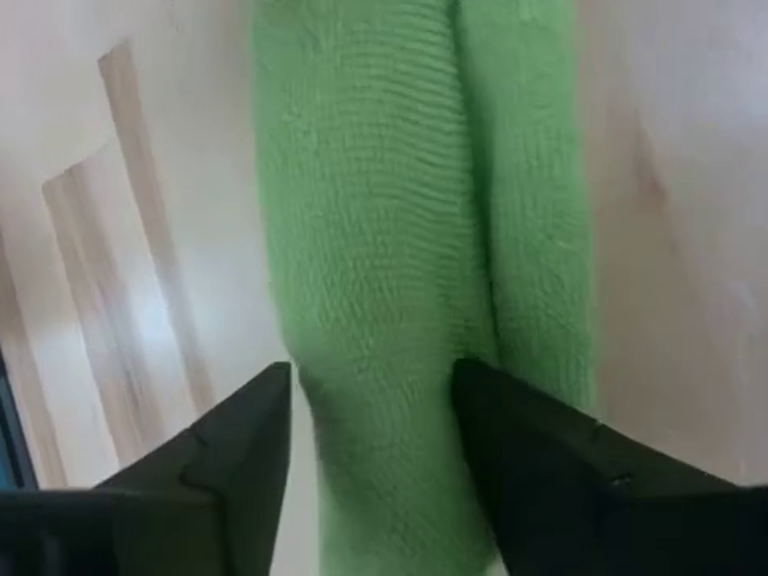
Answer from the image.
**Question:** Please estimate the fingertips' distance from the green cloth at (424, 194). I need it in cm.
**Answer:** 3.9 cm

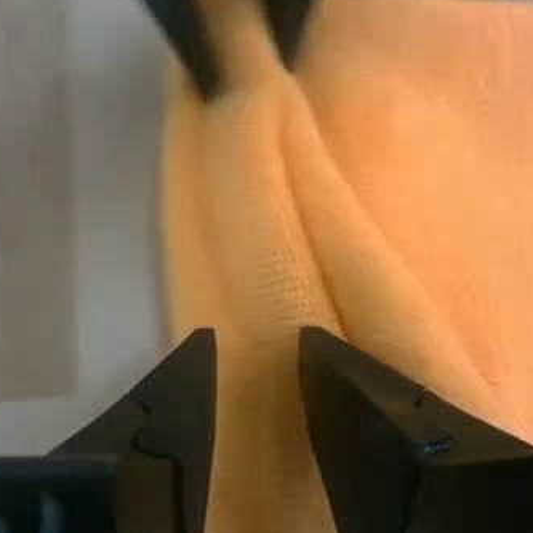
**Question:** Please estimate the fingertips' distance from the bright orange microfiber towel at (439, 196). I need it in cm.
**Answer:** 7.9 cm

